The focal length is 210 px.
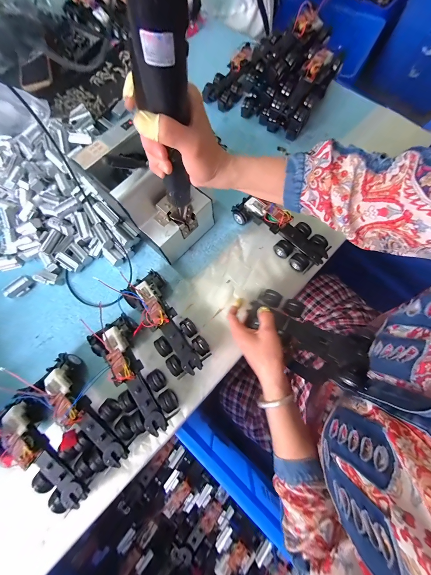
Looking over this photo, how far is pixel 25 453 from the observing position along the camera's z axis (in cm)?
29.7

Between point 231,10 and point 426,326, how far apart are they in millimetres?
1053

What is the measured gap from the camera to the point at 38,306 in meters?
0.42

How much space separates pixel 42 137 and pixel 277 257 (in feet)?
1.76

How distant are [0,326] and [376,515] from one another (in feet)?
2.01

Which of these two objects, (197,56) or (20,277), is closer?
(20,277)

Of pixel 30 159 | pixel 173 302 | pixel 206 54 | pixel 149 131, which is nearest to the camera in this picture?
pixel 149 131

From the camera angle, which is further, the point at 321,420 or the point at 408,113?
the point at 408,113

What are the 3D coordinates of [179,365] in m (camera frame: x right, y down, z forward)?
(-0.058, 0.125, 0.339)

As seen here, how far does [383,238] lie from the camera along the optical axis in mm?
286

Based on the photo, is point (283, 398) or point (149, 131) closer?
point (149, 131)

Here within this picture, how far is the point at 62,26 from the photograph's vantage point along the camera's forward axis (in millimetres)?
623

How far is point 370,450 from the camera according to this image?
20.2cm

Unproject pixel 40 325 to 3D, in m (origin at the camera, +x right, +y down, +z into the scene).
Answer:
(-0.340, 0.074, 0.410)

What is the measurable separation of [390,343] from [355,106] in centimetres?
58.9

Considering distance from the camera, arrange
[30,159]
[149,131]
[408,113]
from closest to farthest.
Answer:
[149,131] < [30,159] < [408,113]

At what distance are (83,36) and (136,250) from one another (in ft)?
2.26

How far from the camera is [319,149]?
0.26 meters

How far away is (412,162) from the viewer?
216 millimetres

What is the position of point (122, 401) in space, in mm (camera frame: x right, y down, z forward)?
(-147, 180, 335)

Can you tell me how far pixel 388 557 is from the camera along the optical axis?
0.16m

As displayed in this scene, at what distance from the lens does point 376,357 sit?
256mm

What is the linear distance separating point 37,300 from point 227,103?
608 mm
